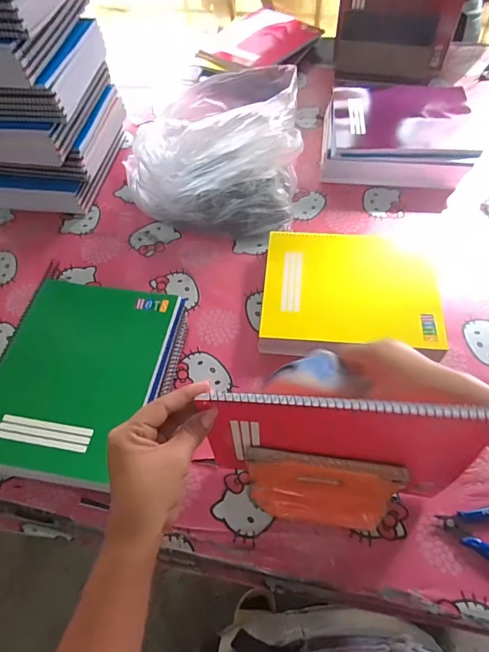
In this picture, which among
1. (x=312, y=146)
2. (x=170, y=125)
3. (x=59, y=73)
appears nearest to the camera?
(x=59, y=73)

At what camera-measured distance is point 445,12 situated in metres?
0.875

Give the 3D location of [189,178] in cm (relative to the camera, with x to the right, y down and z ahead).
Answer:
(-8.9, -23.7, 67.2)

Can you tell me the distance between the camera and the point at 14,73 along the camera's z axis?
58.5cm

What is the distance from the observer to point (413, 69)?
3.159ft

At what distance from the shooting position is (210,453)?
0.521 m

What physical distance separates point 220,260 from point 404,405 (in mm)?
444

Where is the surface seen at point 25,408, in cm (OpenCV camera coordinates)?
(-26.9, 10.1, 51.4)

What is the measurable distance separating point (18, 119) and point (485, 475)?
0.815 metres

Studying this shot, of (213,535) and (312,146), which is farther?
(312,146)

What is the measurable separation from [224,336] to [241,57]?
0.761 meters

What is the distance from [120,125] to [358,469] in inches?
31.28

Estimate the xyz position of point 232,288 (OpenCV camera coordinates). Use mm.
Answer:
(-19, -59, 671)

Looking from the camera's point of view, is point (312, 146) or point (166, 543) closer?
point (166, 543)

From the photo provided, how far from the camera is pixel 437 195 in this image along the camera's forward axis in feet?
2.465

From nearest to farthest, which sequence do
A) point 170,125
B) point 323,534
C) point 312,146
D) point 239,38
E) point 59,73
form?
1. point 323,534
2. point 59,73
3. point 170,125
4. point 312,146
5. point 239,38

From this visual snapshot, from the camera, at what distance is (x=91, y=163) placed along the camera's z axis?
30.77 inches

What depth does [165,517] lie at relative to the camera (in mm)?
307

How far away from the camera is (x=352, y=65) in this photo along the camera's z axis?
1006 millimetres

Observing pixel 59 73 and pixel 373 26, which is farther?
pixel 373 26

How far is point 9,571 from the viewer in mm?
1226

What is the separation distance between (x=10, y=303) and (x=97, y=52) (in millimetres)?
455

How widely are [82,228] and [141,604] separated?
63.7 centimetres
